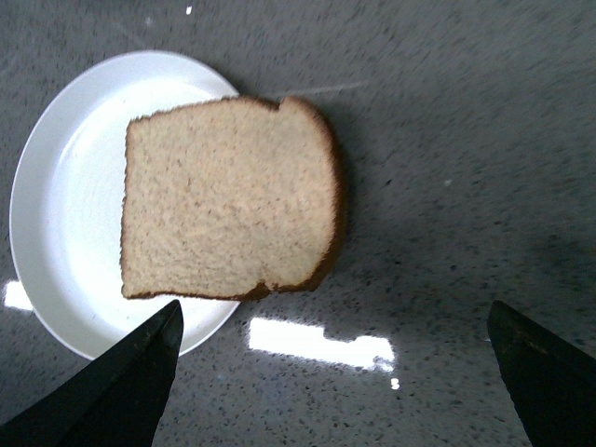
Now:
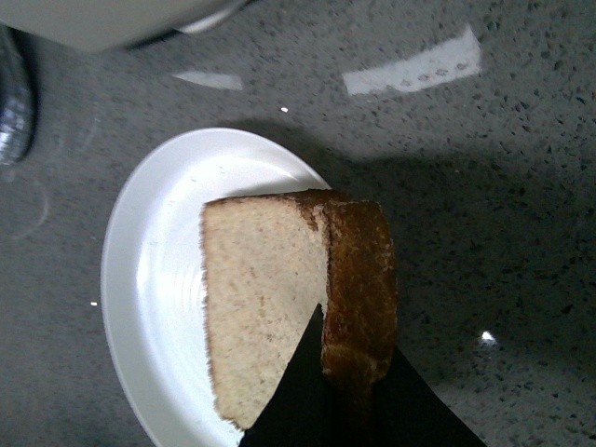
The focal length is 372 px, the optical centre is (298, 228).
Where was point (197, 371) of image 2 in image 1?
[101, 271]
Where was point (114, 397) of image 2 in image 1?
out of view
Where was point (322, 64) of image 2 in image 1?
[244, 25]
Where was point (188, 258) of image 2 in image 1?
[107, 169]
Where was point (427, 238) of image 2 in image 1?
hidden
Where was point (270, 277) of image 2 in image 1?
[187, 162]
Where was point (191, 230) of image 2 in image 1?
[113, 146]
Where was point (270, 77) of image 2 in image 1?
[203, 29]
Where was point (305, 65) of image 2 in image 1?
[231, 24]
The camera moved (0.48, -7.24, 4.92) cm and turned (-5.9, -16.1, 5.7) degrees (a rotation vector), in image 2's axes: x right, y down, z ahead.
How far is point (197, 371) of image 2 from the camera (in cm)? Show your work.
Same point in image 1: (101, 271)
Lens distortion: small
Corrected for the turn = (101, 271) rotated by (5.9, 16.1, -5.7) degrees = (224, 243)
Shift in y = 243 − 371 = -128 px
Pixels from centre = 243 − 228 = 15 px
Depth = (focal length × move down − pixels from centre × move ahead) / shift = (372 × (-7.24) − 15 × 4.92) / (-128) = (-2693.28 − 73.8) / (-128) = -2767.08 / (-128) = 21.6 cm
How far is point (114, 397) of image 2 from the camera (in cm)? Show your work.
Same point in image 1: out of view, so can't triangulate
Depth by eye ≈ 26.9 cm
